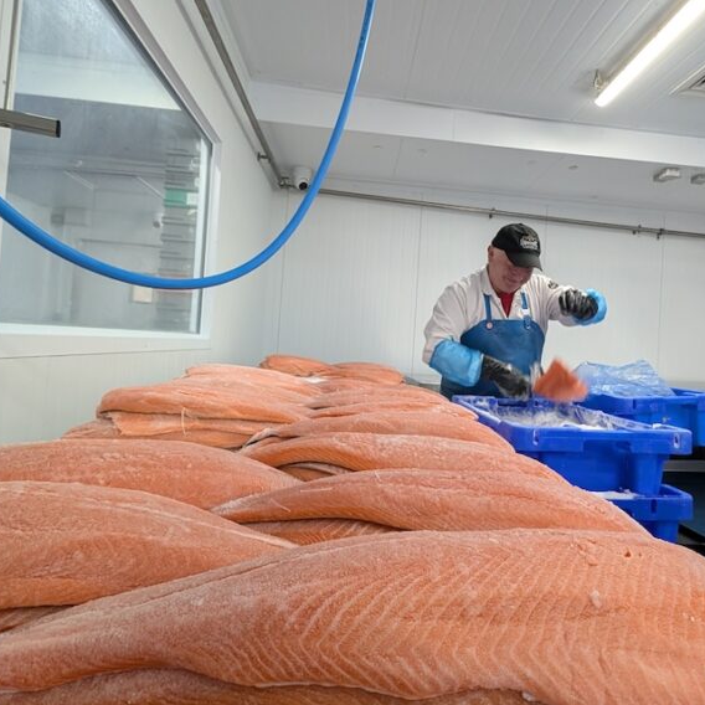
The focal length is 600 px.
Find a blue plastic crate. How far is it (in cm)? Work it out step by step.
Location: (585, 442)
Opposite edges: (456, 400), (687, 452)
Size in pixels = √((687 - 456)² + (452 - 400)²) = 237 px
True size ≈ 63.9 cm
Distance = focal length · true size / size in pixels = 600 · 63.9 / 237 = 161.8 cm
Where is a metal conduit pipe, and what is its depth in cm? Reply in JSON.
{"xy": [592, 225], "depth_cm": 452.3}
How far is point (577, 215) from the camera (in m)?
4.551
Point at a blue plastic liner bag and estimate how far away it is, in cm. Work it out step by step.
Location: (623, 380)
Opposite edges: (575, 374), (674, 392)
Size in pixels = √((674 - 575)² + (392 - 374)²) = 101 px
True size ≈ 41.3 cm
Distance = focal length · true size / size in pixels = 600 · 41.3 / 101 = 245.3 cm
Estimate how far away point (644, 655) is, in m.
0.674
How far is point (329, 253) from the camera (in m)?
4.262
